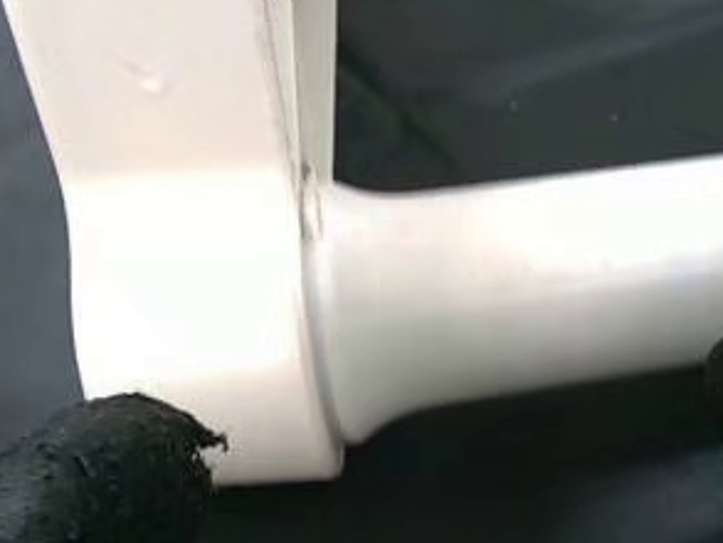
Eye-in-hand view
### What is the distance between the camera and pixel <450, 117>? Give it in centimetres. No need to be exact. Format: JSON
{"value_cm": 32}

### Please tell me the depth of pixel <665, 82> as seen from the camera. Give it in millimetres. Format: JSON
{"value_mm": 315}

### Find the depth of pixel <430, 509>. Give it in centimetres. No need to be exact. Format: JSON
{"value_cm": 16}

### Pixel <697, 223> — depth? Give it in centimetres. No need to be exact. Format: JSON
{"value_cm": 16}

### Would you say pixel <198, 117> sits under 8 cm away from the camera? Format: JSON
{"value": false}

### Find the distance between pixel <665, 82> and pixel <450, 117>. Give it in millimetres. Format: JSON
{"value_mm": 69}

